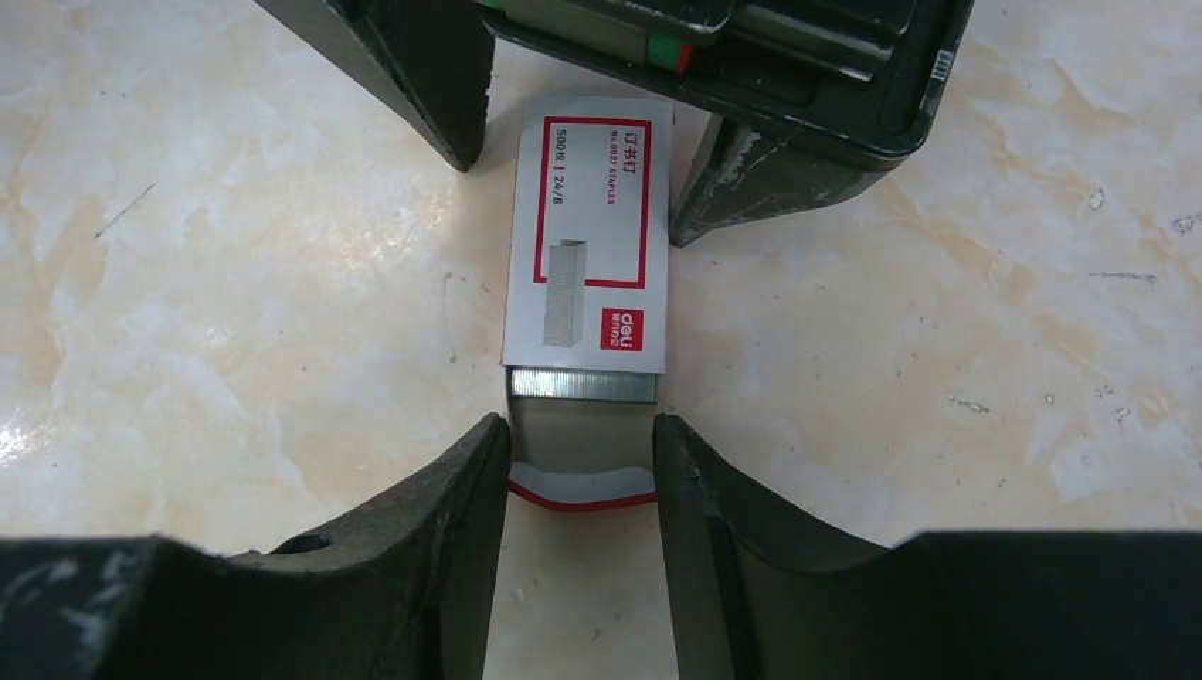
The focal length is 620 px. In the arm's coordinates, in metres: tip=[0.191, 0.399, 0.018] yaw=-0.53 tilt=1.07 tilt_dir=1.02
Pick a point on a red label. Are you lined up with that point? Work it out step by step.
Red label: pixel (620, 319)
Spot straight below the gripper: (585, 429)
Error right in the image: about 0.008 m
Error up in the image: about 0.027 m
Image right, in the arm's axes = (cos(yaw), sin(yaw)) = (cos(-0.53), sin(-0.53)) = (0.863, -0.506)
Image up, in the arm's axes = (-sin(yaw), cos(yaw)) = (0.506, 0.863)
Move = error right * image right + error up * image up = 0.008 * (0.863, -0.506) + 0.027 * (0.506, 0.863) = (0.021, 0.019) m
New position = tip + move = (0.191, 0.399) + (0.021, 0.019) = (0.212, 0.418) m
Distance to move = sqrt(0.021^2 + 0.019^2) = 0.028 m
Lined up (within 0.02 m)? 0.028 >= 0.02, so no
